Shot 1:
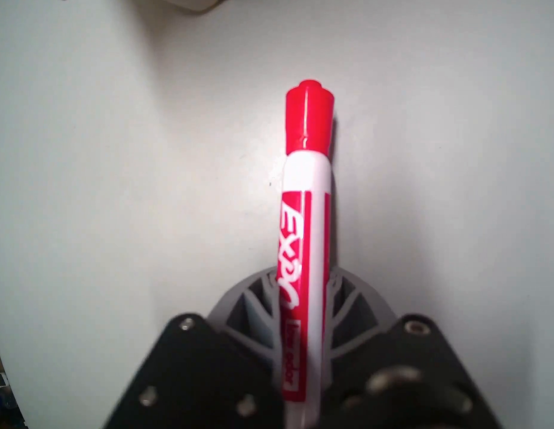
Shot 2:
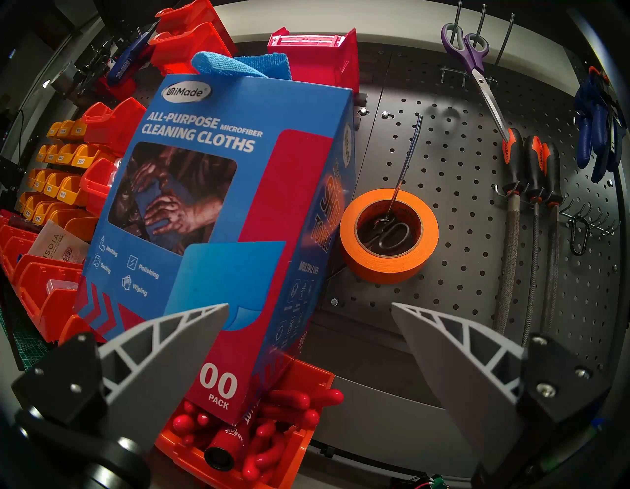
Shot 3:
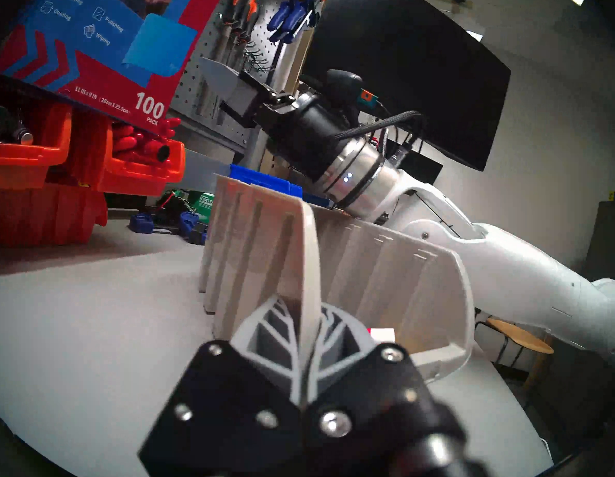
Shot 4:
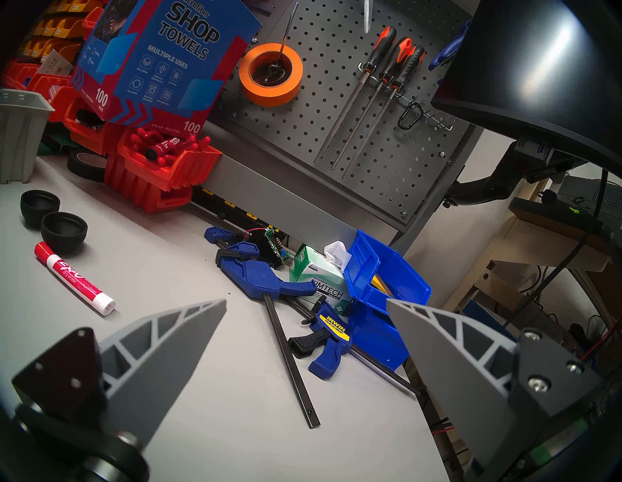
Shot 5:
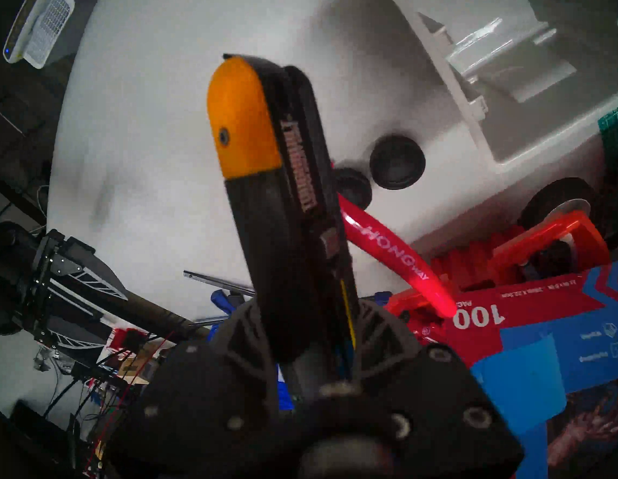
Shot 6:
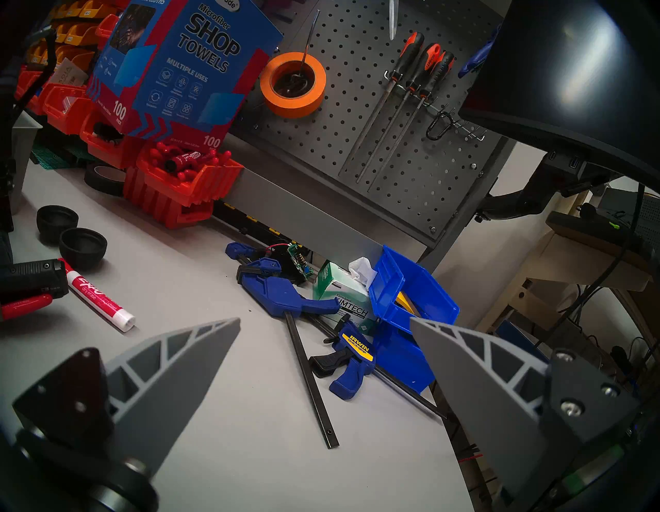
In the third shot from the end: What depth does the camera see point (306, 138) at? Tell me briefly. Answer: About 47.7 centimetres.
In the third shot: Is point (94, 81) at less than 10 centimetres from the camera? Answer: nope
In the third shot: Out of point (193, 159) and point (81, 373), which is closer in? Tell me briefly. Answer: That would be point (81, 373).
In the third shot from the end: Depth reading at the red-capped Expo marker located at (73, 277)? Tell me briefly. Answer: 19.7 centimetres or so.
